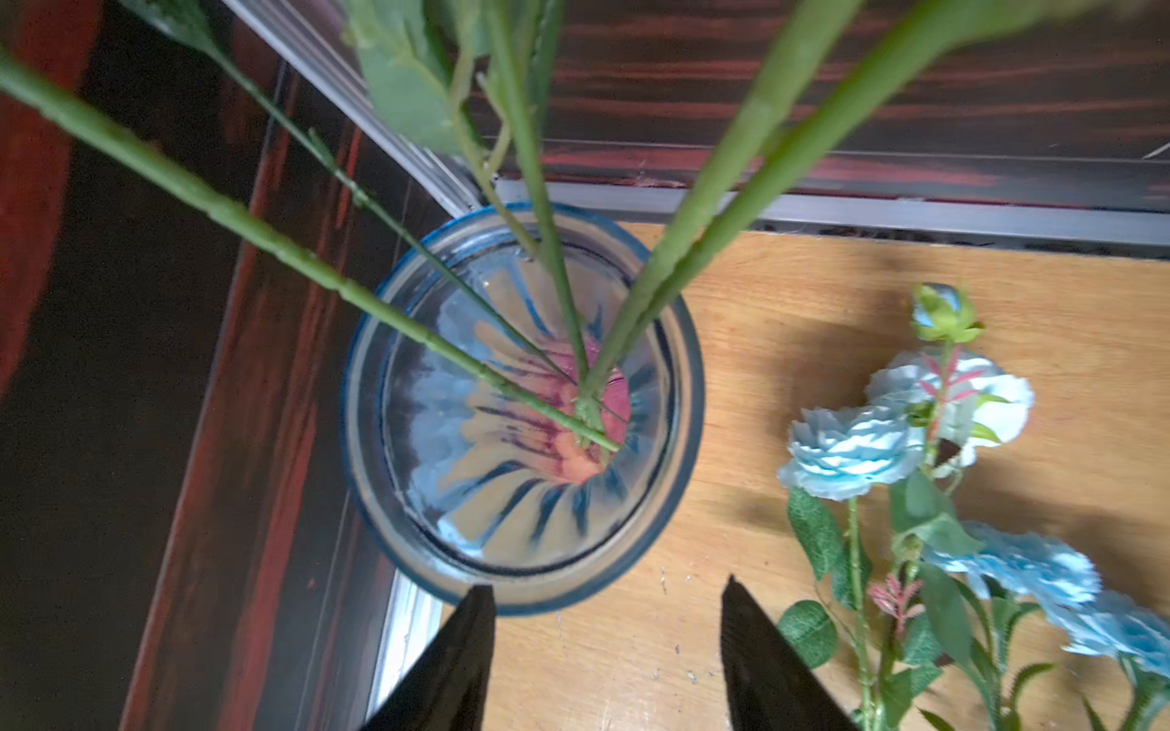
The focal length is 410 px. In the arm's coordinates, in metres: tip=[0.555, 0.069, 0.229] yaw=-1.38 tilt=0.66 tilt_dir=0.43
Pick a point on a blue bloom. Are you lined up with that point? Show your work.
Blue bloom: at (855, 448)
Spot straight below the gripper: (653, 493)
Offset right in the image ≈ 0.114 m
Offset up in the image ≈ 0.031 m
Image right, in the arm's axes = (cos(yaw), sin(yaw)) = (cos(-1.38), sin(-1.38)) = (0.190, -0.982)
Image up, in the arm's axes = (-sin(yaw), cos(yaw)) = (0.982, 0.190)
Move = offset right · image right + offset up · image up = 0.114 · (0.190, -0.982) + 0.031 · (0.982, 0.190) = (0.052, -0.106) m
Target = tip + move = (0.555, 0.069) + (0.052, -0.106) = (0.607, -0.037) m
Distance to move = √(0.052² + (-0.106)²) = 0.118 m
Lined up (within 0.02 m)? 0.118 ≥ 0.02, so no
